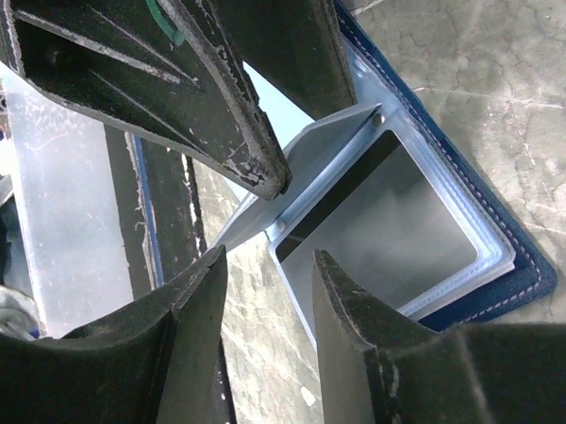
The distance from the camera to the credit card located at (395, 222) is 6.0 in.
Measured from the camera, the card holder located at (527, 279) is 5.0 in away.
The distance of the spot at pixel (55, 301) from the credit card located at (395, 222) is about 22.3 in.
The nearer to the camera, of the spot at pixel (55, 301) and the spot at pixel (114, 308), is the spot at pixel (114, 308).
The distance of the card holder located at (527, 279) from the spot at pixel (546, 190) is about 1.1 in.
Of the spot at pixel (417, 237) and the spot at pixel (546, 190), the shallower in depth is the spot at pixel (546, 190).
